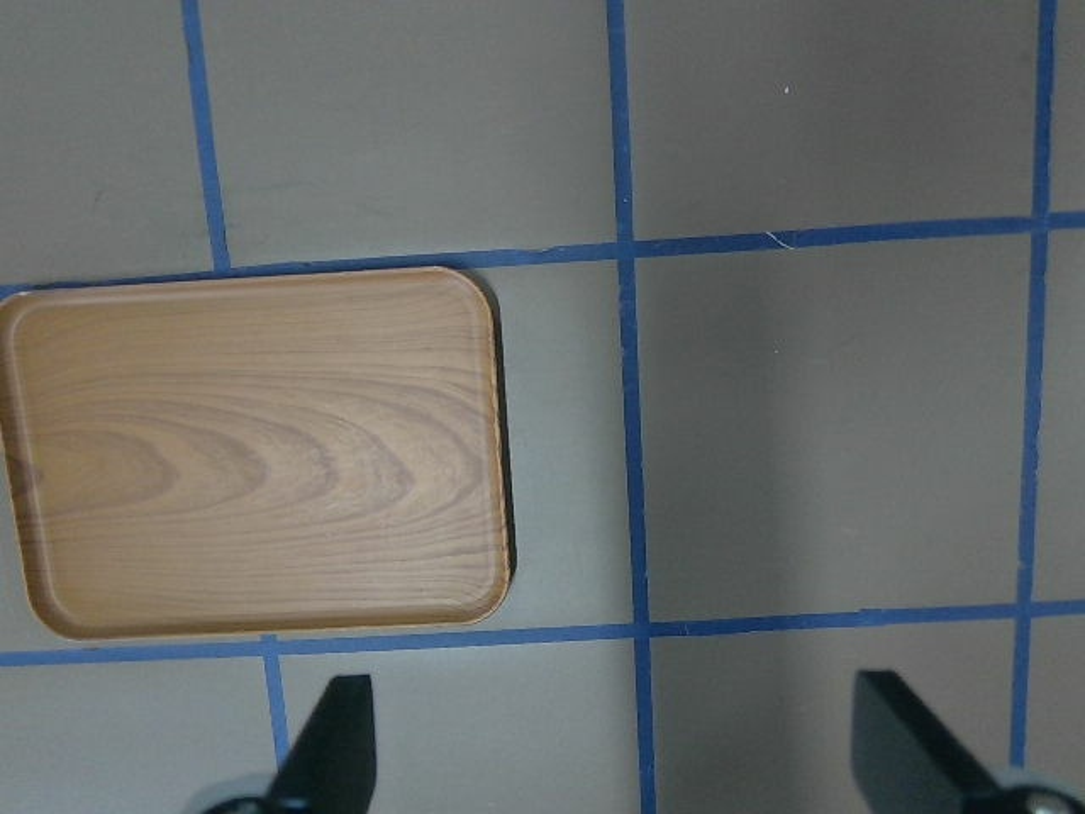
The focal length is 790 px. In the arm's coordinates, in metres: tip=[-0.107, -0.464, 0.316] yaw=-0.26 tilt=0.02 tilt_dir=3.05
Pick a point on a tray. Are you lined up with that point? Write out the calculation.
Tray: at (261, 453)
Going straight down, the gripper lands at: (581, 440)
Gap right in the image ≈ -0.201 m
Gap up in the image ≈ -0.005 m
Image right, in the arm's axes = (cos(yaw), sin(yaw)) = (cos(-0.26), sin(-0.26)) = (0.966, -0.257)
Image up, in the arm's axes = (-sin(yaw), cos(yaw)) = (0.257, 0.966)
Move = gap right × image right + gap up × image up = -0.201 × (0.966, -0.257) + (-0.005) × (0.257, 0.966) = (-0.195, 0.047) m
Target = tip + move = (-0.107, -0.464) + (-0.195, 0.047) = (-0.302, -0.417) m
Distance to move = √((-0.195)² + 0.047²) = 0.201 m
Lined up (within 0.02 m)? 0.201 ≥ 0.02, so no
